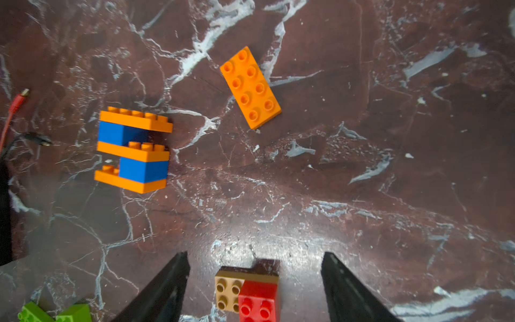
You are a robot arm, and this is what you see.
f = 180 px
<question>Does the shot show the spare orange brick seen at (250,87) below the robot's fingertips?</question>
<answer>No.</answer>
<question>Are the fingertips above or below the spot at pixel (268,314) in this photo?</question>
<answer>Above.</answer>
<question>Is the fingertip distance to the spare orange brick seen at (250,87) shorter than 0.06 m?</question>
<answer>No.</answer>
